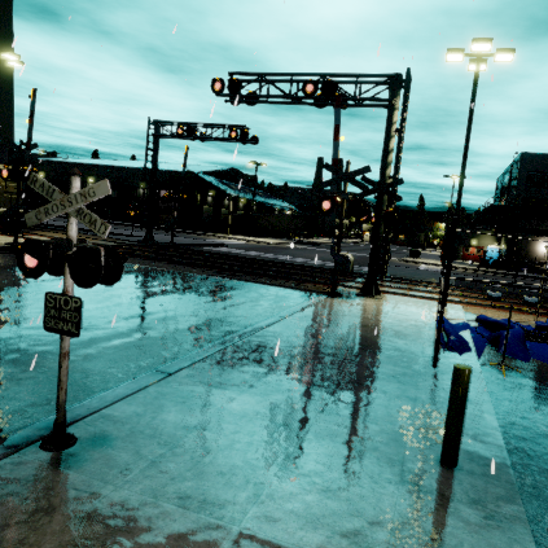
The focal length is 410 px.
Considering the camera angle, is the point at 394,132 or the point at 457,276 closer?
the point at 394,132

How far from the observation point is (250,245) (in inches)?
1786

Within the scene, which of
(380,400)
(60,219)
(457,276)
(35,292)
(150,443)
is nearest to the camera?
(150,443)

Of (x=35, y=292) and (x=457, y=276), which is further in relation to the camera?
(x=457, y=276)

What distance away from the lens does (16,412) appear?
19.6 feet

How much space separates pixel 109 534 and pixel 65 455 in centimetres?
135

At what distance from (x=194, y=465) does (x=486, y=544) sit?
289 centimetres

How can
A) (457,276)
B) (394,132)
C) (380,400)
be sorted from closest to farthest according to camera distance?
(380,400) < (394,132) < (457,276)

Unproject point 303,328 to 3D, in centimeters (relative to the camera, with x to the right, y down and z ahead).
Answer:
(82, 139, 1059)

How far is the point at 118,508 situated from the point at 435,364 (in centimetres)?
642

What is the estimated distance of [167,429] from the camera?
5227 mm

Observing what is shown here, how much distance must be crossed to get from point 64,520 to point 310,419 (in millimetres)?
2984

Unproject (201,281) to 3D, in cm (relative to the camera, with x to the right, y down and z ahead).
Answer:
(-295, 32, 1807)

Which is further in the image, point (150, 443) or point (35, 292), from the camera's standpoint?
point (35, 292)

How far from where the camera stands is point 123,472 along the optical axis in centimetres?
436

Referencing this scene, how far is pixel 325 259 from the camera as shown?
36.7m

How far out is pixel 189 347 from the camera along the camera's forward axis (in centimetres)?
921

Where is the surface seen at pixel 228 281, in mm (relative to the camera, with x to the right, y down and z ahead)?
(-1890, 341, 18774)

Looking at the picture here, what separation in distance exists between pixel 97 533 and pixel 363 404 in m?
3.86

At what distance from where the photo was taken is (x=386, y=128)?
52.0ft

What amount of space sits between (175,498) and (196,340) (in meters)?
5.87

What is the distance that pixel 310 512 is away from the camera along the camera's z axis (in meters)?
3.87

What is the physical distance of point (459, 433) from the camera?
4633 millimetres
